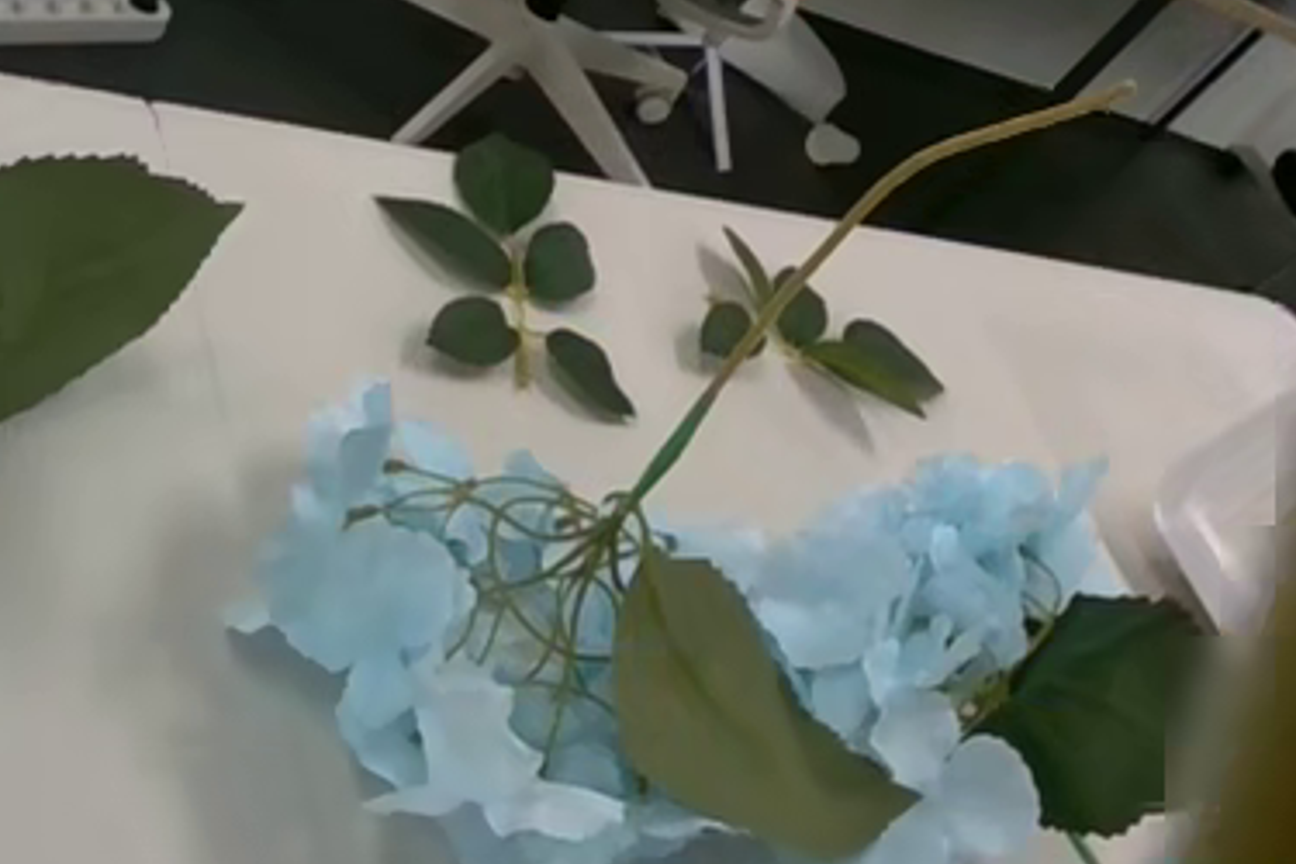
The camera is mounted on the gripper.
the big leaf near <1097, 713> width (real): 0.05 meters.
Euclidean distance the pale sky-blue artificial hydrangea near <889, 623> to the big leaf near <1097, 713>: 0.07 meters.
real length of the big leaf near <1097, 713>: 0.07 meters.
